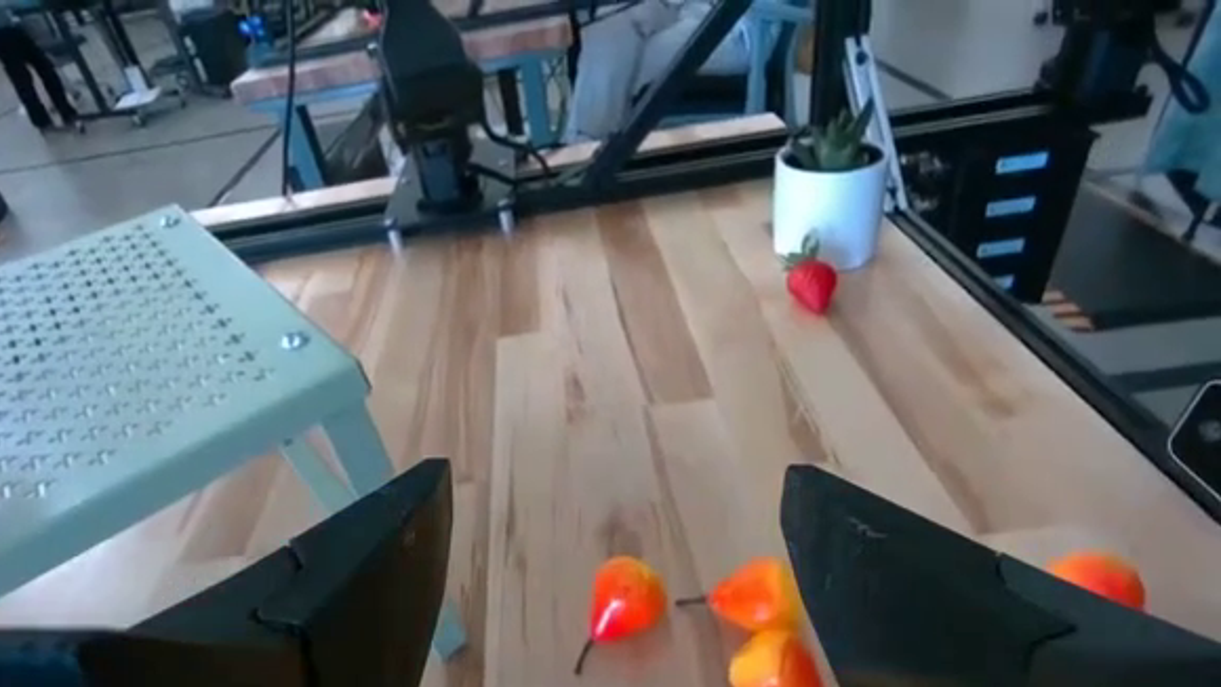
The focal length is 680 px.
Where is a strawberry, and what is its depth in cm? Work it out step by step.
Pixel: (813, 277)
Opposite edges: (795, 253), (828, 307)
Apparent size = sqrt((828 - 795)**2 + (307 - 253)**2) = 63 px
Actual size ~ 4.4 cm
Depth = focal length * actual size / apparent size = 680 * 4.4 / 63 = 47.5 cm
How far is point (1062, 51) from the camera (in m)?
0.627
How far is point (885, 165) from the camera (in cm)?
45.1
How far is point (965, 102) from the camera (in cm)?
65.8
